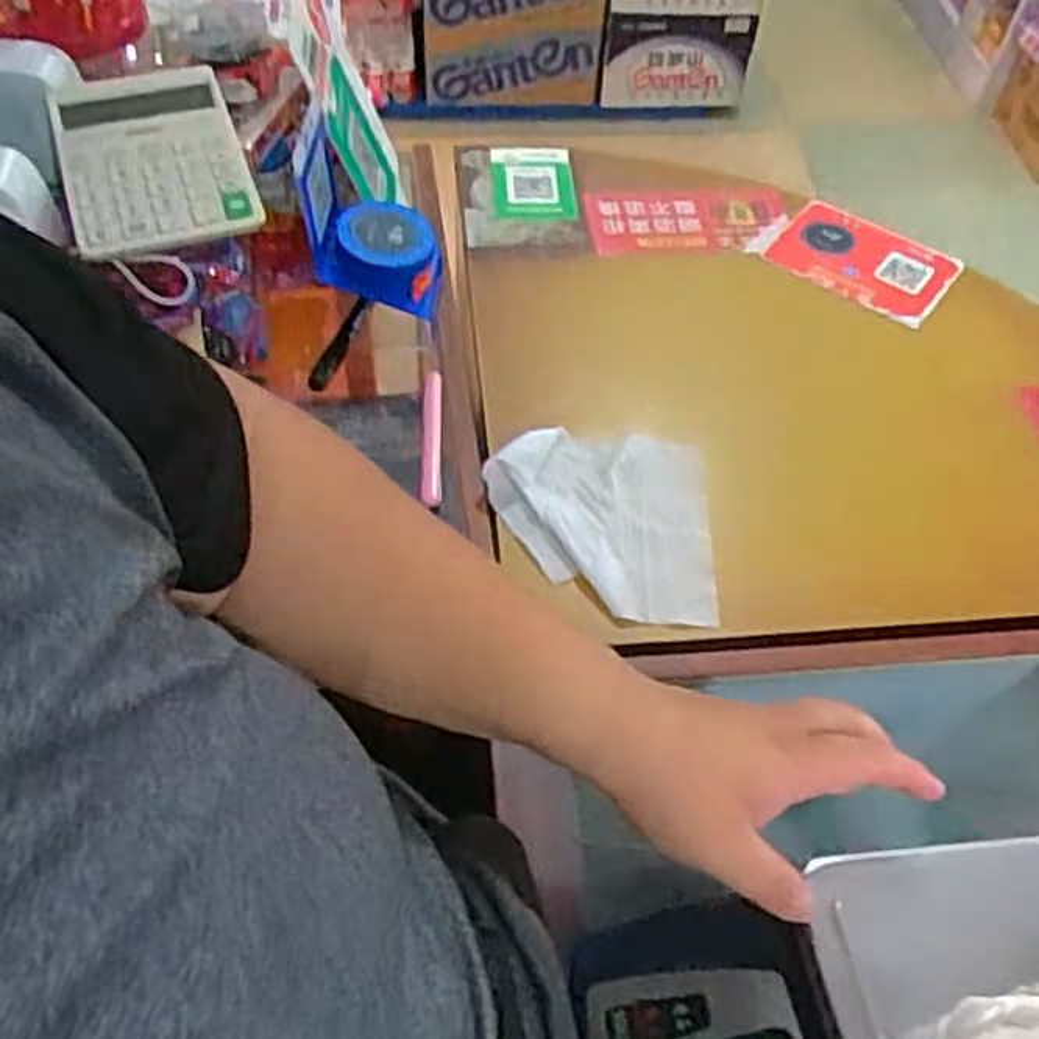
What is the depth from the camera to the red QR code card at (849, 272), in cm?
95.1
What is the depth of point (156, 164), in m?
0.695
